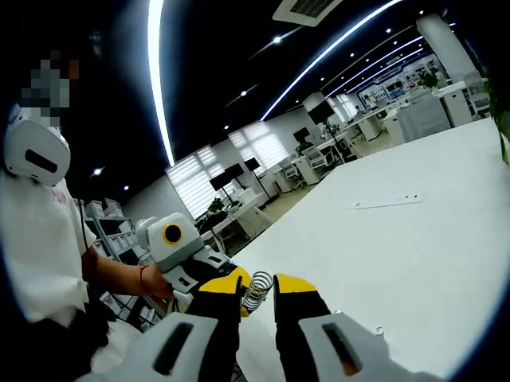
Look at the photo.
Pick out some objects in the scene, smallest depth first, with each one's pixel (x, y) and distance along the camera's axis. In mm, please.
white desk: [249, 211], 3106 mm
black computer monitor: [321, 112], 3120 mm
green potted plant: [217, 205], 3206 mm
office chair: [317, 158], 3579 mm
green potted plant: [303, 146], 4057 mm
white window blind: [190, 177], 4573 mm
black computer monitor: [219, 181], 4584 mm
office chair: [291, 172], 4618 mm
black computer monitor: [234, 171], 4793 mm
black computer monitor: [252, 164], 5090 mm
white window blind: [256, 141], 5460 mm
black computer monitor: [300, 135], 5696 mm

